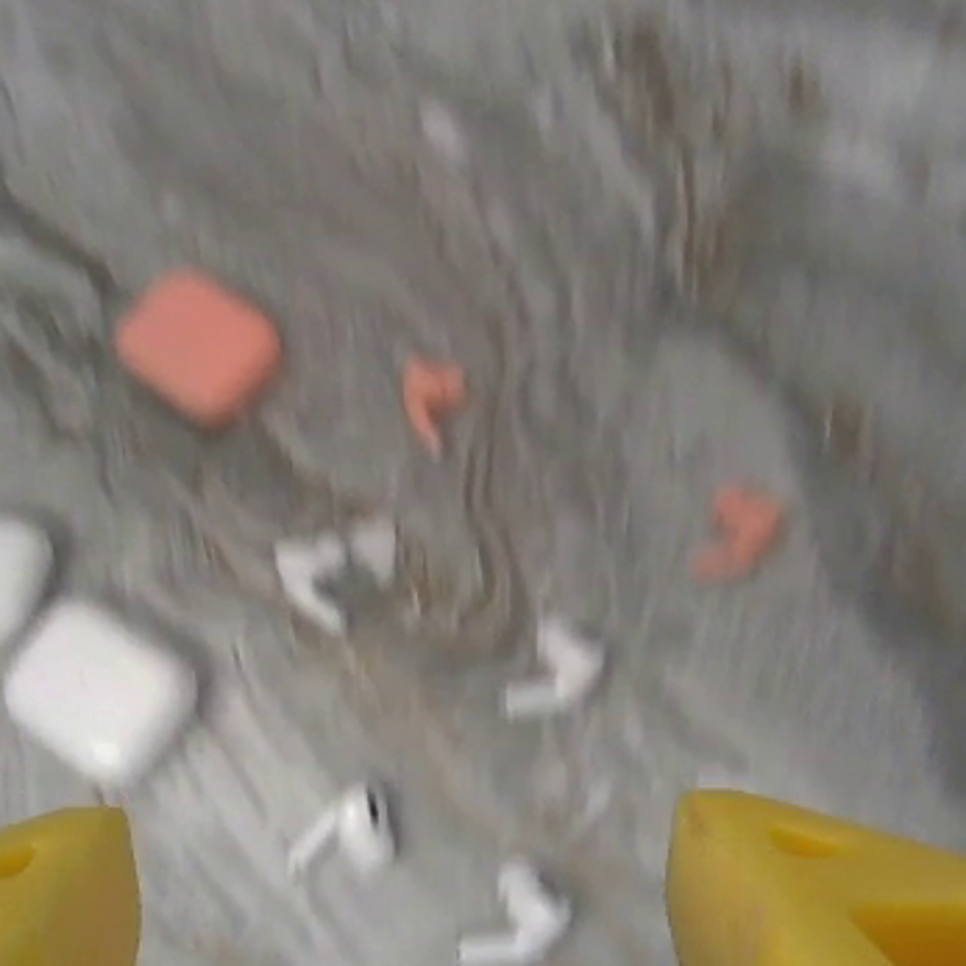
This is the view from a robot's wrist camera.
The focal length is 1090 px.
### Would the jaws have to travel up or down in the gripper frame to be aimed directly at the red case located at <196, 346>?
down

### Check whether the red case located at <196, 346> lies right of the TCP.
no

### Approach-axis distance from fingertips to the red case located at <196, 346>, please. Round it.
29 cm

